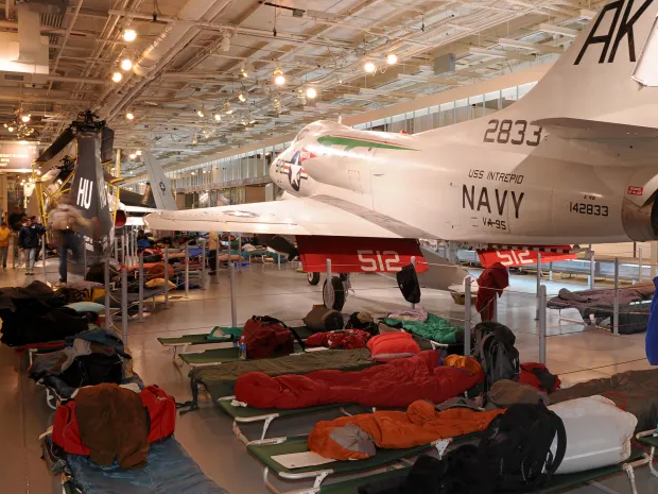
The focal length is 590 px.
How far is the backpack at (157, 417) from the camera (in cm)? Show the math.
Opposite edges: (152, 384), (162, 439)
Real span: about 36.3 cm
Apparent span = sqrt((162 - 152)^2 + (439 - 384)^2) = 56 px
Depth = focal length * real span / apparent span = 590 * 36.3 / 56 = 382.4 cm
